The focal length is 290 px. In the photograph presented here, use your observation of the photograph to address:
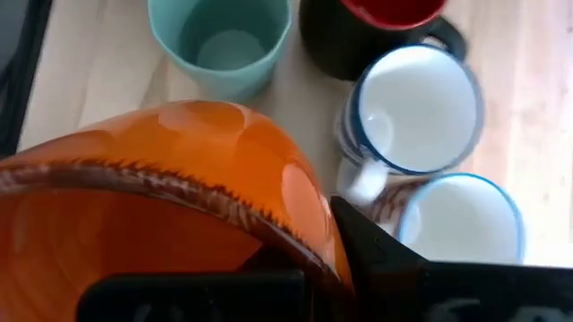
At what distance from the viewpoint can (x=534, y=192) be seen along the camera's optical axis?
356 mm

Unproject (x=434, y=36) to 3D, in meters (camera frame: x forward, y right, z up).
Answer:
(0.201, 0.099, 0.088)

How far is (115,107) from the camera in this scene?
304mm

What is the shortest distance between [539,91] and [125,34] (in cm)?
49.9

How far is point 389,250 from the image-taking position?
0.220ft

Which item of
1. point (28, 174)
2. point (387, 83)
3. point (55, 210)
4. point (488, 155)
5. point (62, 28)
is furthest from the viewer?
point (488, 155)

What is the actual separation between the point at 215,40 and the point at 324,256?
0.865ft

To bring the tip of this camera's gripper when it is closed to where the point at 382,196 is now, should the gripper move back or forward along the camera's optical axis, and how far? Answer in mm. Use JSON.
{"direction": "forward", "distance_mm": 90}

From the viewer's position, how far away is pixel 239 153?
75 mm

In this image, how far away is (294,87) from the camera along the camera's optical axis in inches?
11.01

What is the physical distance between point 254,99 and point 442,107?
0.523 feet

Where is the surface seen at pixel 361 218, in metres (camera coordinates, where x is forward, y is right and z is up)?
(0.087, 0.021, -0.017)

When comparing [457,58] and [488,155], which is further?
[488,155]

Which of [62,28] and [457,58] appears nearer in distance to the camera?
[457,58]

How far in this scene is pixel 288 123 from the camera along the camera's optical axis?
0.277m

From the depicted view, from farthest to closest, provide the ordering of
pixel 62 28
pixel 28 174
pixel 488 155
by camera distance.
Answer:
1. pixel 488 155
2. pixel 62 28
3. pixel 28 174

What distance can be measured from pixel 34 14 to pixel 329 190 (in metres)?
0.354

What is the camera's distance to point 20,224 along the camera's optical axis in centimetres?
8.7

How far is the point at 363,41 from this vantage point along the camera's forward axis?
0.196 meters

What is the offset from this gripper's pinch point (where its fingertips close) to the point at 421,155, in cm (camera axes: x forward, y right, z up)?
(7.2, 7.0, 2.3)

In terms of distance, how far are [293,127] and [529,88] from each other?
0.319 meters

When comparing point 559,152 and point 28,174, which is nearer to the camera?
point 28,174

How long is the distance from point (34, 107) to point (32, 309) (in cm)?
28.5

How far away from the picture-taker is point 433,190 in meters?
0.182

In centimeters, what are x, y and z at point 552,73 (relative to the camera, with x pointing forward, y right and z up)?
(37.2, 33.6, 11.4)

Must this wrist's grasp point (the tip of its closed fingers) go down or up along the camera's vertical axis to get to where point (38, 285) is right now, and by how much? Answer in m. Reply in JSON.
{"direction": "down", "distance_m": 0.023}

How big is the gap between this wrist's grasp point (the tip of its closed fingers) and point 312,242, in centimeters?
4.5
